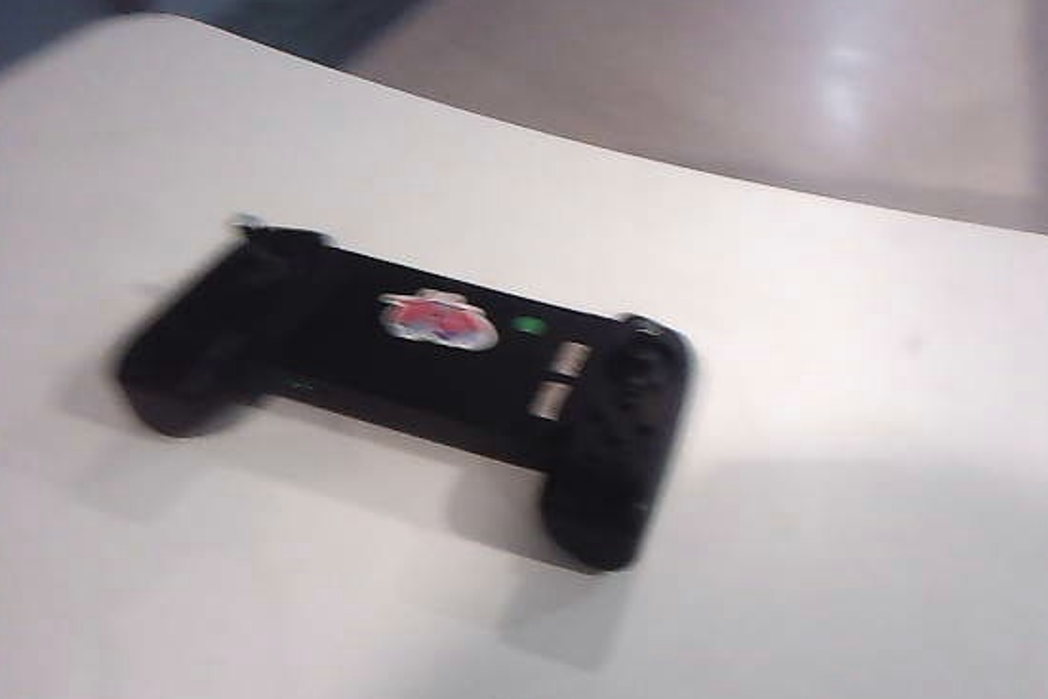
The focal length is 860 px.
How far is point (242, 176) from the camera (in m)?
0.491
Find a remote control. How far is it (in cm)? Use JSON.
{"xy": [572, 395], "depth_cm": 33.7}
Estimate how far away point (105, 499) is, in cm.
33.7
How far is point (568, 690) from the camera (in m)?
0.294
